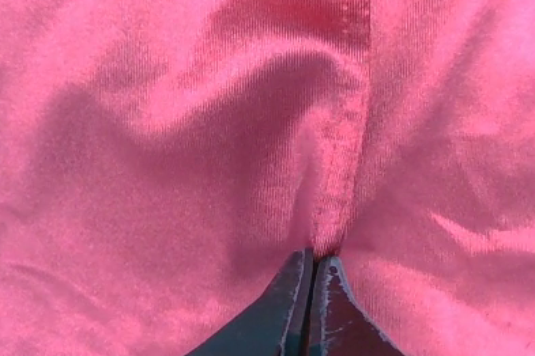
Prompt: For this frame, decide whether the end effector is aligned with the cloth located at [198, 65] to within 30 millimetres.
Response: No

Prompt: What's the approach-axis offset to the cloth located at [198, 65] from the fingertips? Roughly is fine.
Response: 32 millimetres

